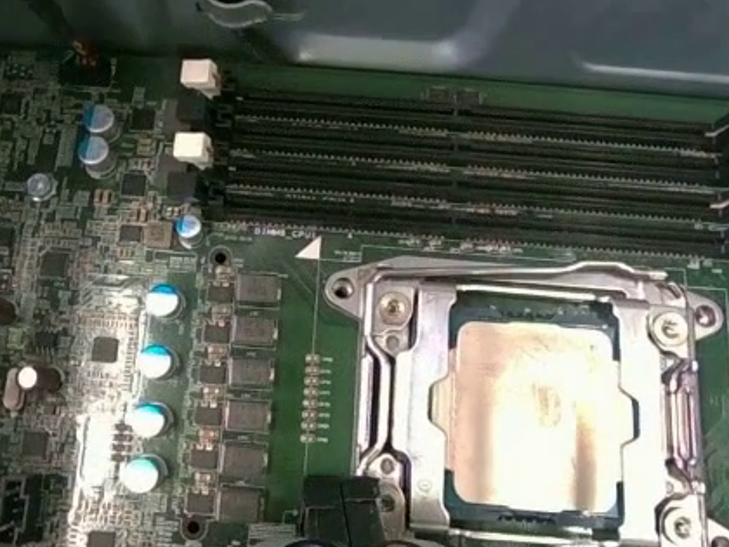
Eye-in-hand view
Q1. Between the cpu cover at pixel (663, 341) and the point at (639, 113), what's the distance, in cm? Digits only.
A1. 6.3

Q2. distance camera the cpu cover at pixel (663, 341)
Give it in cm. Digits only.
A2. 17.8

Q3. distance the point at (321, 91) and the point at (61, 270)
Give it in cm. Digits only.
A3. 8.4

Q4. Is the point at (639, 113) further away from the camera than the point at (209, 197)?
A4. Yes.

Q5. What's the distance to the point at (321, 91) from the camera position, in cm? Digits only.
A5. 18.7

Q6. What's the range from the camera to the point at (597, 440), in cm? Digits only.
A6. 17.0

